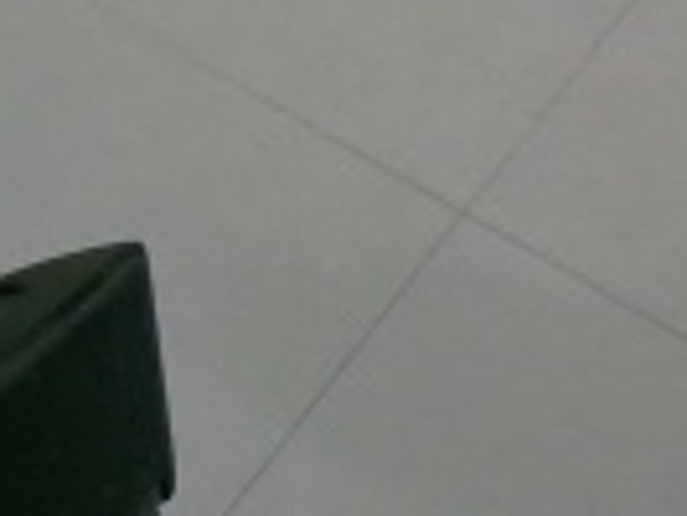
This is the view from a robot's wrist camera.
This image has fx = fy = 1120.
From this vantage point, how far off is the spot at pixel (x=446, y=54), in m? It's about 0.222 meters away.
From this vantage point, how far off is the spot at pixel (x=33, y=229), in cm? Looks like 22.9 centimeters.
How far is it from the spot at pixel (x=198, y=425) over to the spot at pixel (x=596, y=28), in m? Around 0.105 meters, point to point.
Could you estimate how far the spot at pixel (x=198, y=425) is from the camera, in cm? The camera is 20.1 centimeters from the spot at pixel (x=198, y=425).
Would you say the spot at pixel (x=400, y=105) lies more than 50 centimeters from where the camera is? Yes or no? no
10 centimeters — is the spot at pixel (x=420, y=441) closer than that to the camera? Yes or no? no
